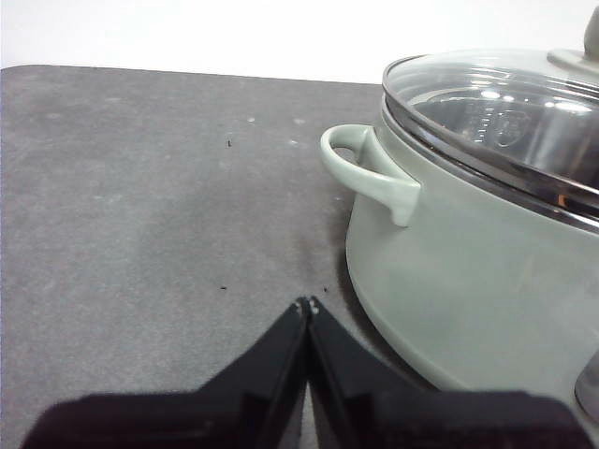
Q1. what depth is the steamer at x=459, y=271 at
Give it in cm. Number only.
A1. 19.3

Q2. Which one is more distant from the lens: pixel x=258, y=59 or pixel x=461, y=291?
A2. pixel x=258, y=59

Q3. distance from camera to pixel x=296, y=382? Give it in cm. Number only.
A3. 10.4

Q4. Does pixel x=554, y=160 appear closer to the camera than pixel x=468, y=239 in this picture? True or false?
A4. False

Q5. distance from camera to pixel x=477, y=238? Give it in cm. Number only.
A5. 18.2

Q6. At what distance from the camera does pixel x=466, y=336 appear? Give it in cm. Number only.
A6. 20.1

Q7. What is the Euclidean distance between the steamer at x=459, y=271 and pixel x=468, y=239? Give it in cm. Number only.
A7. 1.7

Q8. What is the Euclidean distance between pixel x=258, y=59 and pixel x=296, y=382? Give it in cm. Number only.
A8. 69.6

